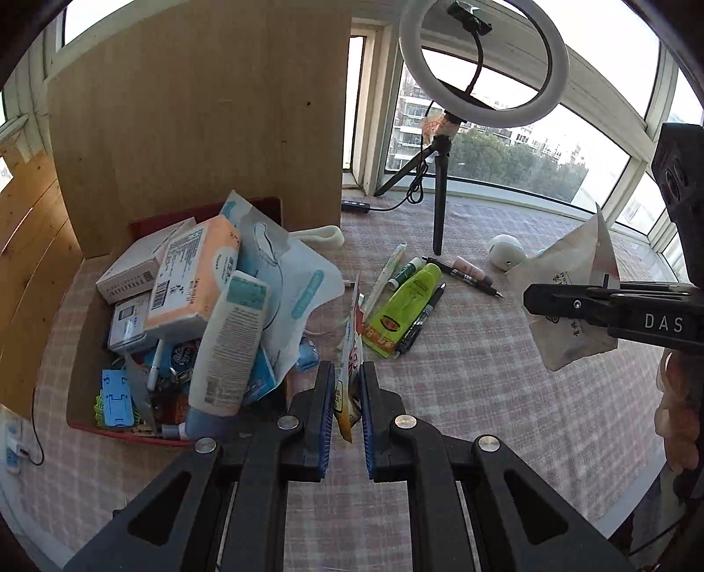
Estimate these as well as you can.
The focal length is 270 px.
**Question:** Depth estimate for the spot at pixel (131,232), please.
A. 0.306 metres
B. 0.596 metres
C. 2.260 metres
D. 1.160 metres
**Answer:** A

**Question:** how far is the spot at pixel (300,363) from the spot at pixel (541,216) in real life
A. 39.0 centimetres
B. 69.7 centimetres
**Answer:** B

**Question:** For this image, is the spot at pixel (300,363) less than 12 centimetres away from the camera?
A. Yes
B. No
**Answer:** B

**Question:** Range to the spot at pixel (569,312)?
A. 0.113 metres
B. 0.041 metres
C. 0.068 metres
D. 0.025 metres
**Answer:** A

